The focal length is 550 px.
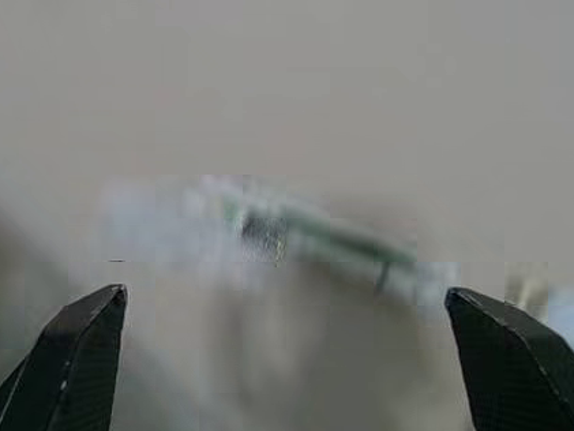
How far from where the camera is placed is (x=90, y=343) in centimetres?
8.2

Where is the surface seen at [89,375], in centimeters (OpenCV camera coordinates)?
(-2.9, 2.4, 7.9)

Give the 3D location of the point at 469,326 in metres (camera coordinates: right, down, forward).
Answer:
(0.033, 0.021, 0.104)

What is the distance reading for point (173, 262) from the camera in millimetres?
268

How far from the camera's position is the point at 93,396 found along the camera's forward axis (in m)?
0.080

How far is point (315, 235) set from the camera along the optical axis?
0.864 ft

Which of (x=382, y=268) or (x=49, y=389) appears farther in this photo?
(x=382, y=268)

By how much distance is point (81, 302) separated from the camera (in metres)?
0.095

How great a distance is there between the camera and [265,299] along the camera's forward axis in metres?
0.258

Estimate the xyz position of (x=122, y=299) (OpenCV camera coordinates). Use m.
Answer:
(-0.032, 0.016, 0.103)

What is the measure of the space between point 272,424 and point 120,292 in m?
0.167

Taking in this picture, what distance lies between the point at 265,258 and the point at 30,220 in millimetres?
130

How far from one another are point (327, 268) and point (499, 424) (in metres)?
0.170

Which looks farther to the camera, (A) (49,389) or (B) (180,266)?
(B) (180,266)

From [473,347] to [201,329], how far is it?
0.580ft

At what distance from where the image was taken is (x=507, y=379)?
88 millimetres

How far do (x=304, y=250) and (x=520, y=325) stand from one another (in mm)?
174

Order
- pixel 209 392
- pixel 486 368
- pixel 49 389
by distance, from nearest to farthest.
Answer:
1. pixel 49 389
2. pixel 486 368
3. pixel 209 392

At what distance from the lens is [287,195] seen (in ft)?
0.894

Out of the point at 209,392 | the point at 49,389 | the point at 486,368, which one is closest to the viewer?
the point at 49,389

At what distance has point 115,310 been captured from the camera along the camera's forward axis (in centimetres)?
9.7
